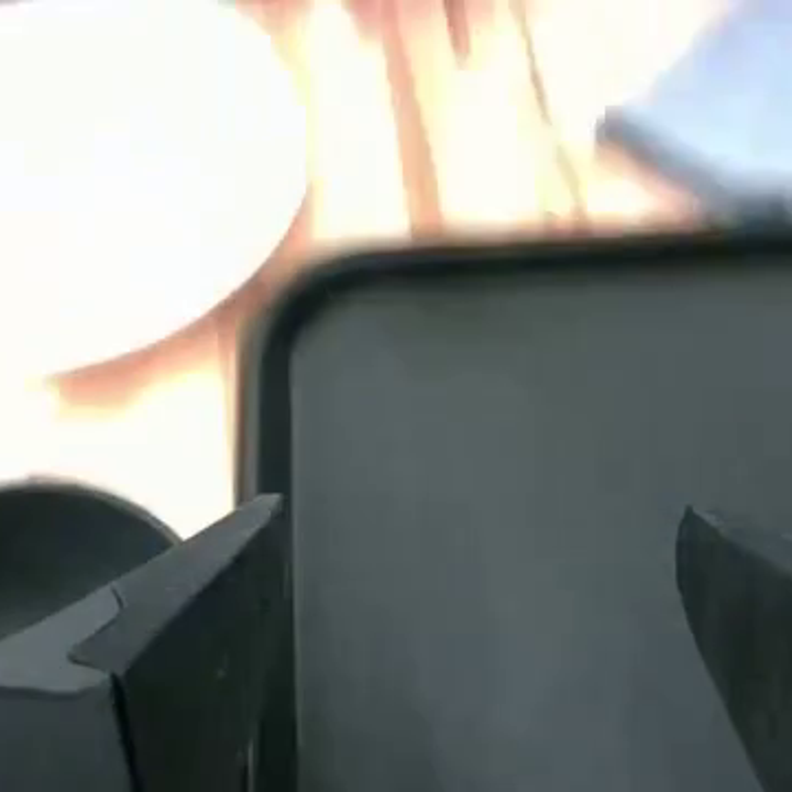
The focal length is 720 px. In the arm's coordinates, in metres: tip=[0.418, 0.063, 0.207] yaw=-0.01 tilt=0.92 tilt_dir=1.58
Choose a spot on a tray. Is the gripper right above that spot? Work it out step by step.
Tray: at (515, 397)
Where the gripper would land: (463, 734)
Error right in the image ≈ 0.034 m
Error up in the image ≈ 0.166 m
Image right, in the arm's axes = (cos(yaw), sin(yaw)) = (cos(-0.01), sin(-0.01)) = (1.000, -0.010)
Image up, in the arm's axes = (-sin(yaw), cos(yaw)) = (0.010, 1.000)
Move = error right × image right + error up × image up = 0.034 × (1.000, -0.010) + 0.166 × (0.010, 1.000) = (0.036, 0.166) m
Goal = tip + move = (0.418, 0.063) + (0.036, 0.166) = (0.454, 0.229) m
Length of the move = √(0.036² + 0.166²) = 0.170 m
Lined up (within 0.02 m)? 0.170 ≥ 0.02, so no
